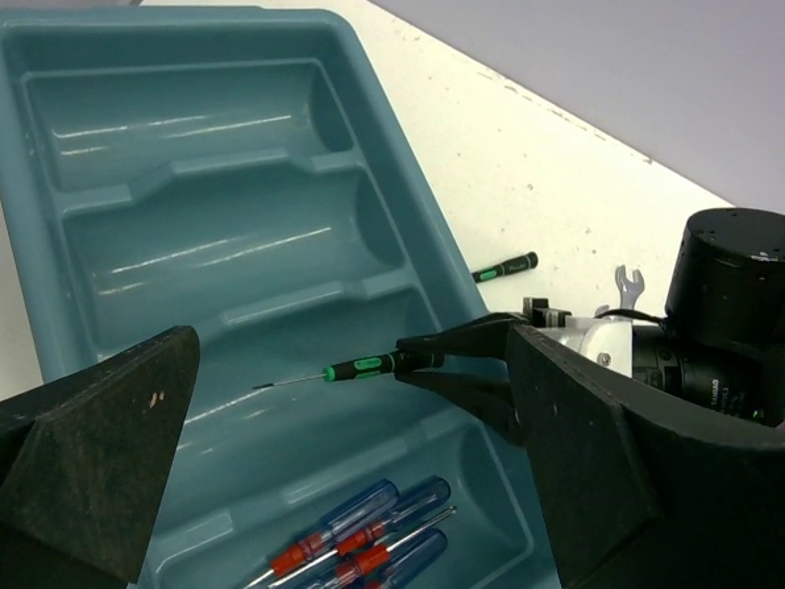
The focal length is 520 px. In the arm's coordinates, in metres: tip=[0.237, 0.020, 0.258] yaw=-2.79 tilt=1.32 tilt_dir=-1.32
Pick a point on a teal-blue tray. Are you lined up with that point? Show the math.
Teal-blue tray: pixel (145, 16)
Where the gripper would land if it went straight down: (234, 439)
Offset right in the image: about -0.109 m
Offset up in the image: about 0.299 m
Image right, in the arm's axes = (cos(yaw), sin(yaw)) = (cos(-2.79), sin(-2.79)) = (-0.939, -0.344)
Image up, in the arm's axes = (-sin(yaw), cos(yaw)) = (0.344, -0.939)
Move = offset right * image right + offset up * image up = -0.109 * (-0.939, -0.344) + 0.299 * (0.344, -0.939) = (0.205, -0.243) m
Goal = tip + move = (0.237, 0.020) + (0.205, -0.243) = (0.442, -0.223) m
Length of the move = sqrt(0.205^2 + (-0.243)^2) = 0.318 m
Lined up (within 0.02 m)? 0.318 >= 0.02, so no
